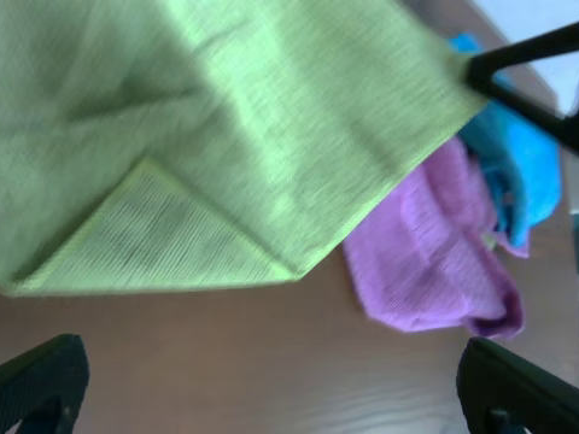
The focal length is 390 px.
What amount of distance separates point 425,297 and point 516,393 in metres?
0.261

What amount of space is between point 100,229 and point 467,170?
1.090ft

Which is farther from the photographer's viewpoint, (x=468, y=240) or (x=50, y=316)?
(x=468, y=240)

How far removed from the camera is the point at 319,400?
27.3cm

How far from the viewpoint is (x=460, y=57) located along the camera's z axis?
0.229 metres

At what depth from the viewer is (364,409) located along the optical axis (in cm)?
30.7

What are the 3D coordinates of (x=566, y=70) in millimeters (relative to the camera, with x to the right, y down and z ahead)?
(532, -282, 777)

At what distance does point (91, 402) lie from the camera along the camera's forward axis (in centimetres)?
17.2

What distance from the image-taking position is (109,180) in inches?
6.94

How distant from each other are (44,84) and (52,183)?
2.02 inches

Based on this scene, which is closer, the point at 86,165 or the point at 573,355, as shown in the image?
the point at 86,165

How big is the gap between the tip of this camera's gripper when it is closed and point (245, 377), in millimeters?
152

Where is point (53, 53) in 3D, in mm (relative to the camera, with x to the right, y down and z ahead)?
(-110, -76, 176)

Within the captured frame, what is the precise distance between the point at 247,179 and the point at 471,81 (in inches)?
5.44

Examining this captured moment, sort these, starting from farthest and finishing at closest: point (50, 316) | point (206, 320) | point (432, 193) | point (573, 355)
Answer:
point (573, 355), point (432, 193), point (206, 320), point (50, 316)

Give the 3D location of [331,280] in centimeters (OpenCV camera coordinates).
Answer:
(3.1, 4.7, 29.5)

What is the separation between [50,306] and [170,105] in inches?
4.54

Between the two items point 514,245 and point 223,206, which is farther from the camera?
point 514,245

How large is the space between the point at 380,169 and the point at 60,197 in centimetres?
18.2

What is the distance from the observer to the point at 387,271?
0.319m

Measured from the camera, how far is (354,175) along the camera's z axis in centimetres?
25.9

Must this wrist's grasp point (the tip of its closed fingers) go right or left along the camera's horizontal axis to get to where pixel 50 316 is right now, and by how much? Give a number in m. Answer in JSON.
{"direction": "left", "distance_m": 0.098}

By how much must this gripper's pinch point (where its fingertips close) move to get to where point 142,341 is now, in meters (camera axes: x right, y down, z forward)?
(-0.067, 0.029, 0.097)

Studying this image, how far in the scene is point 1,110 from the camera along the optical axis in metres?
0.158

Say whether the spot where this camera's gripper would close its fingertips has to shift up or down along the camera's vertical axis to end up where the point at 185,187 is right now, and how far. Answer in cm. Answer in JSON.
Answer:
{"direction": "up", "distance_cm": 4.9}

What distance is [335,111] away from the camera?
0.258 m

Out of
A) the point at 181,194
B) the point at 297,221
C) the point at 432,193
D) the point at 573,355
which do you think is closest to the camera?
the point at 181,194
